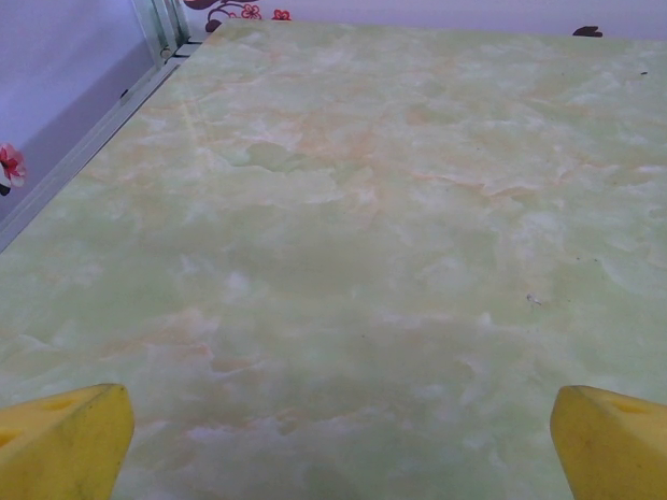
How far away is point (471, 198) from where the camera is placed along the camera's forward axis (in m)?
0.237

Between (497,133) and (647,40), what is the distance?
0.679ft

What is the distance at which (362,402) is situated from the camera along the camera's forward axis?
164 millimetres

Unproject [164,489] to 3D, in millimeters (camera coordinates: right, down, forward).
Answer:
(-59, 83, 146)

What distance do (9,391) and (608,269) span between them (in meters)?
0.270

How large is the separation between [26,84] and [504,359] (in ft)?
1.205

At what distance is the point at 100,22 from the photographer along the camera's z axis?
0.368 m

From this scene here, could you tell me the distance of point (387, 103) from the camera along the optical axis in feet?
1.002

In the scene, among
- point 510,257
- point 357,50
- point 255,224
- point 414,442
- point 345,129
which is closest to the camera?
point 414,442

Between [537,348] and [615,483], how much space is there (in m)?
0.107

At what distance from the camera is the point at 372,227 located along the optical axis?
8.86 inches

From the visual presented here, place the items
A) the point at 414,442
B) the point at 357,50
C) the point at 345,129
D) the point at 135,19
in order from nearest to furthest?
1. the point at 414,442
2. the point at 345,129
3. the point at 357,50
4. the point at 135,19

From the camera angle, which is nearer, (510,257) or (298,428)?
(298,428)

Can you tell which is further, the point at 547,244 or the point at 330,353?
the point at 547,244

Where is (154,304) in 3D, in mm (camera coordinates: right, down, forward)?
(-84, 26, 198)

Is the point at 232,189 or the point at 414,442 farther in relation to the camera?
the point at 232,189

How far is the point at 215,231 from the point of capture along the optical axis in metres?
0.228

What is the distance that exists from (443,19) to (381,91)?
5.49 inches

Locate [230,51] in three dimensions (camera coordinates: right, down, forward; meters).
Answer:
(-0.091, -0.177, 0.374)

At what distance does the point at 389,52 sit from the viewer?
1.179 feet

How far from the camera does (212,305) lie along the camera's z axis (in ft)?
0.644

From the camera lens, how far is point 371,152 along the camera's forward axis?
0.268 meters

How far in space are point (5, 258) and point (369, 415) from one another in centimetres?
20.5
